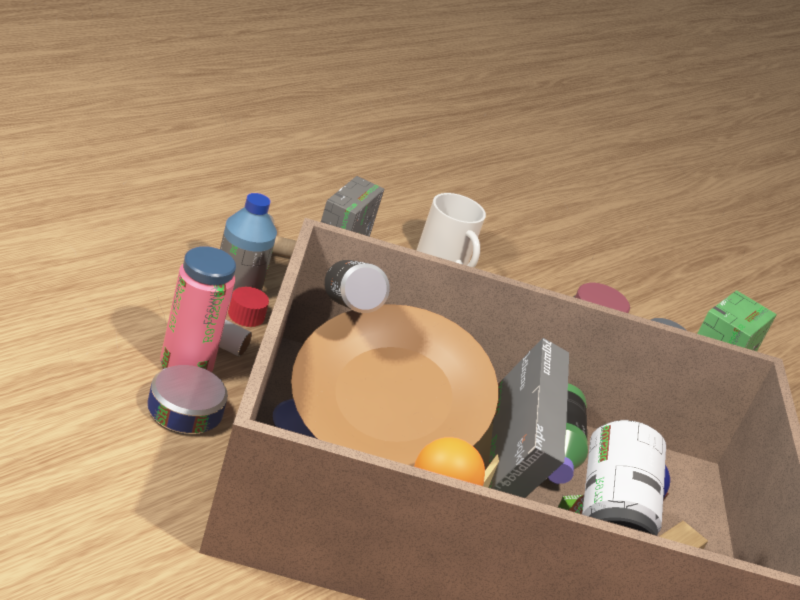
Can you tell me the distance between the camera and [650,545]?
1.20 meters

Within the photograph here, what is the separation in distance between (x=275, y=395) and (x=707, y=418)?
1.763 feet

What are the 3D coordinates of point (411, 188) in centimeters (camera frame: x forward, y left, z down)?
(201.0, -1.8, -17.5)

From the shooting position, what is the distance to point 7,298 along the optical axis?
4.947ft

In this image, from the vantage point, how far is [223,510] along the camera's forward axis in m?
1.23

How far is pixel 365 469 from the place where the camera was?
1.19 meters

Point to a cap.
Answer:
(248, 306)

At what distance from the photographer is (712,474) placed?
1.60 m

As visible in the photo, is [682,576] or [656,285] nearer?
[682,576]

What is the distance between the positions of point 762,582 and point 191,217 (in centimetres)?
92.3

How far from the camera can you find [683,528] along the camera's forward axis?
1.45m

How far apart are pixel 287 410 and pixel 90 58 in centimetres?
88.4

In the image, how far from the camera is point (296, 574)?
1.26 m

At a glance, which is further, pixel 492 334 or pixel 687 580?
pixel 492 334

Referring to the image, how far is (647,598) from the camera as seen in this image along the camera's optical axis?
123.5 centimetres

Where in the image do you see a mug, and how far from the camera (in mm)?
[453,229], 1784 mm

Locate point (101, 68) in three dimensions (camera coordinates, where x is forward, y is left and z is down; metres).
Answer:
(2.054, 0.480, -0.372)

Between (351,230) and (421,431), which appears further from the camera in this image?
(351,230)

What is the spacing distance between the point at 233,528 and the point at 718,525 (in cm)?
61.1
